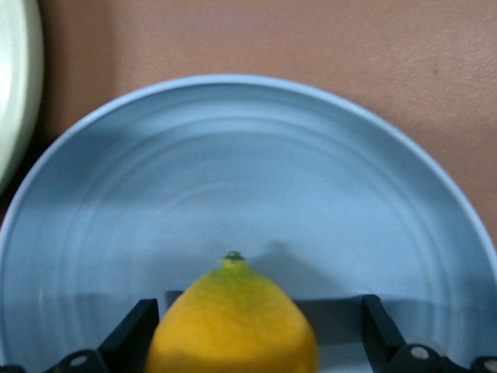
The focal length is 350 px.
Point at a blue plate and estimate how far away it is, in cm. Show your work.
Position in the image: (263, 156)
Opposite edges: (2, 227), (479, 218)
Span in the image = sqrt((479 - 2)^2 + (227 - 218)^2) = 477 px
Actual span ≈ 17.1 cm
Distance from the camera = focal length * actual span / span in the image = 350 * 17.1 / 477 = 12.5 cm
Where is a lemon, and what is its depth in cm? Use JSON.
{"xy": [232, 335], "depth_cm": 10.4}
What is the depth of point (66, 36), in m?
0.144
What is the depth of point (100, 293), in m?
0.147
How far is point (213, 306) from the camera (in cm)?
11.0
